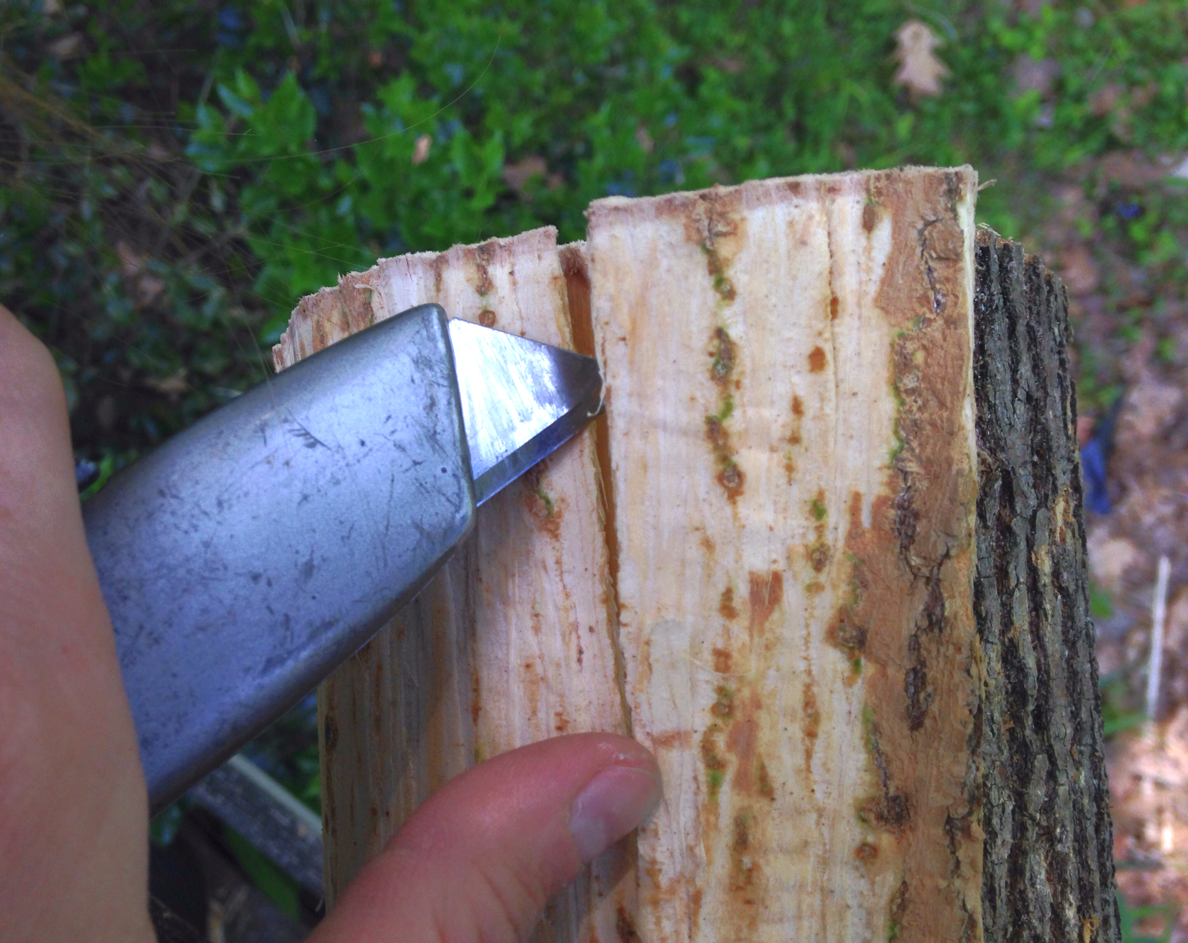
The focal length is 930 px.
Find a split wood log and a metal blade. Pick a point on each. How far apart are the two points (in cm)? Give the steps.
Split wood log: at (796, 549), depth: about 9.7 cm
Metal blade: at (518, 402), depth: about 9.8 cm
Offset in the image plane: about 3.3 cm
Depth offset = 9.8 - 9.7 = 0.1 cm
Total distance = sqrt(offset in the image plane^2 + depth offset^2) = sqrt(3.3^2 + 0.1^2) = 3.3 cm
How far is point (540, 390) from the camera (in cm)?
9.9
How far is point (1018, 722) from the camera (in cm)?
10.9
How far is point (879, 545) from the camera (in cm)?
9.5
